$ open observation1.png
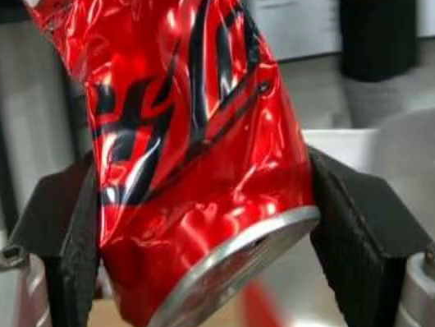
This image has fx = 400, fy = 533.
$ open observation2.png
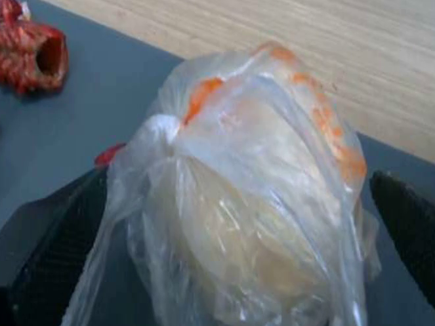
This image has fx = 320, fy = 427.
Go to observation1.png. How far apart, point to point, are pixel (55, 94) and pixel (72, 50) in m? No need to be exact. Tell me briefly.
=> Approximately 1.20 metres.
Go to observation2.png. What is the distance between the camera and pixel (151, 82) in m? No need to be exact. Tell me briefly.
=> It's 0.17 metres away.
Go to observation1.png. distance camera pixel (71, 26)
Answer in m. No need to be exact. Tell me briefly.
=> 0.11 metres.
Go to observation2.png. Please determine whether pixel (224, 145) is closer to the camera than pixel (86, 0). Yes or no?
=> yes
